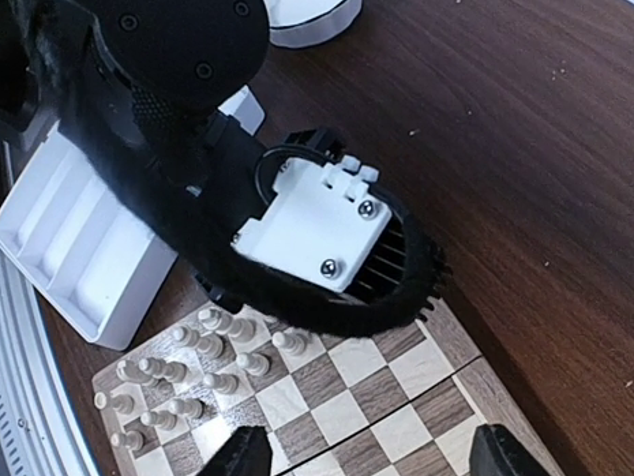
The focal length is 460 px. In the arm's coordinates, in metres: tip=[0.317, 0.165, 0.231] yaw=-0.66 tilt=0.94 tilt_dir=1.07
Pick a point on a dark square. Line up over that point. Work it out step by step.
Dark square: pixel (318, 378)
Where the gripper would land: (438, 441)
Gap right in the image ≈ -0.078 m
Gap up in the image ≈ 0.046 m
Image right, in the arm's axes = (cos(yaw), sin(yaw)) = (cos(-0.66), sin(-0.66)) = (0.790, -0.613)
Image up, in the arm's axes = (-sin(yaw), cos(yaw)) = (0.613, 0.790)
Move = gap right × image right + gap up × image up = -0.078 × (0.790, -0.613) + 0.046 × (0.613, 0.790) = (-0.033, 0.084) m
Goal = tip + move = (0.317, 0.165) + (-0.033, 0.084) = (0.284, 0.249) m
Distance to move = √((-0.033)² + 0.084²) = 0.090 m
Lined up to begin with (within 0.02 m)? 0.090 ≥ 0.02, so no
